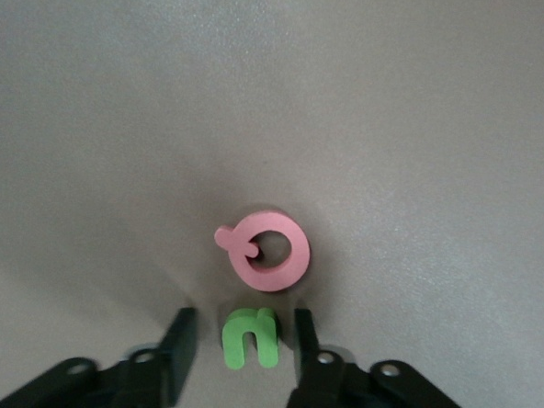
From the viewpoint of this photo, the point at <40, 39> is 6 inches away.
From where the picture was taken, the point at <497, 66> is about 5 inches away.
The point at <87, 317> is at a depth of 6 inches.
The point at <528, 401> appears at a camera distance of 6 inches.
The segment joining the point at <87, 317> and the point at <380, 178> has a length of 6 inches.
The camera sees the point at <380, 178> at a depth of 6 inches.
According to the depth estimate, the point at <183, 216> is 6 inches from the camera.
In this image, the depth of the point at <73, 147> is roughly 6 inches.
